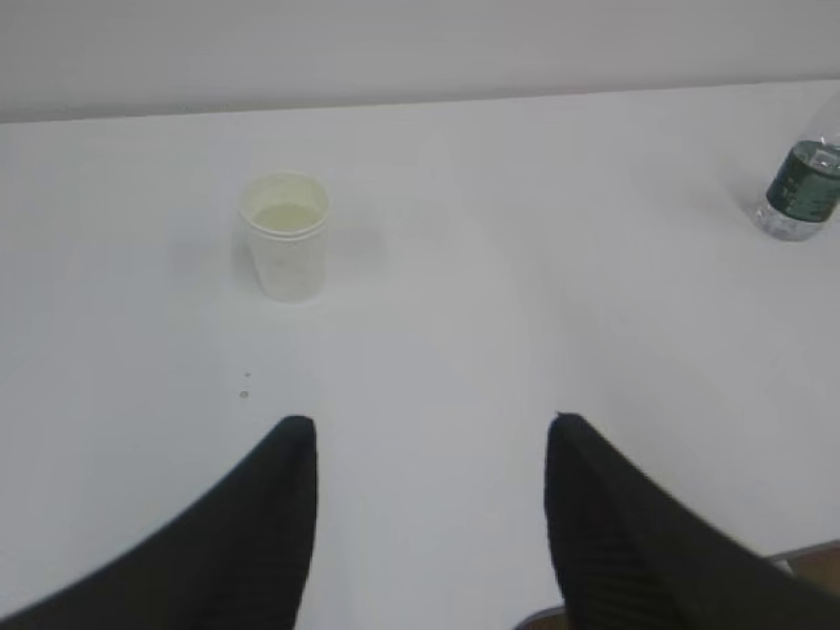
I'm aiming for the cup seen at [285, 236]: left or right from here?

Left

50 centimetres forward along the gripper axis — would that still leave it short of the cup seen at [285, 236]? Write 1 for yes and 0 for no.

0

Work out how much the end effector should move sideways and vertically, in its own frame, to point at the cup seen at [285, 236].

Left: 10.2 centimetres / down: 5.7 centimetres

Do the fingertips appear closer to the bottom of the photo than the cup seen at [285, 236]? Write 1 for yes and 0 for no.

1

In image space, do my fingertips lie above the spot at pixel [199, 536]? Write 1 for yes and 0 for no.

1

